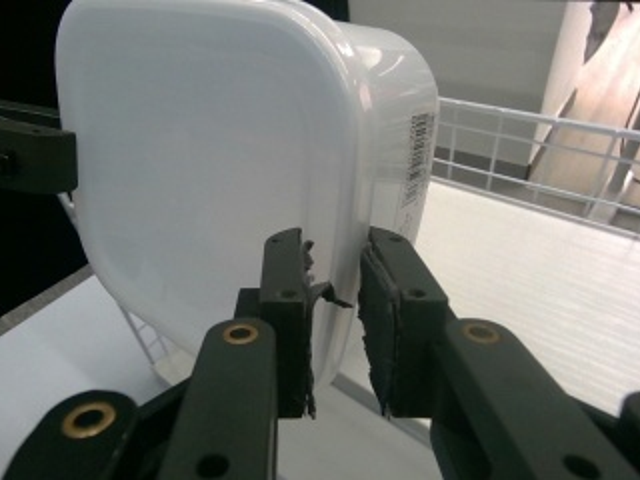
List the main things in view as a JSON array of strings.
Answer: ["white plastic container", "black gripper fingers", "white wire rack", "barcode label"]
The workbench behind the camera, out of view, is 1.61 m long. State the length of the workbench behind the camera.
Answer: The workbench behind the camera is 1.61 m long.
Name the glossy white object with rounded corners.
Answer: A plastic container
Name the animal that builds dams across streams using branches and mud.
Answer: The beaver
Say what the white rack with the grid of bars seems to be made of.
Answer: Coated metal wire
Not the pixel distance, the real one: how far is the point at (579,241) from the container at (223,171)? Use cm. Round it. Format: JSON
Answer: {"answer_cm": 19}
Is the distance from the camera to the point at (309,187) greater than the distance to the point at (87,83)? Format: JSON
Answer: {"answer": false}
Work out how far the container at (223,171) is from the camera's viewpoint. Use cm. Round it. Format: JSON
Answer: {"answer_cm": 14}
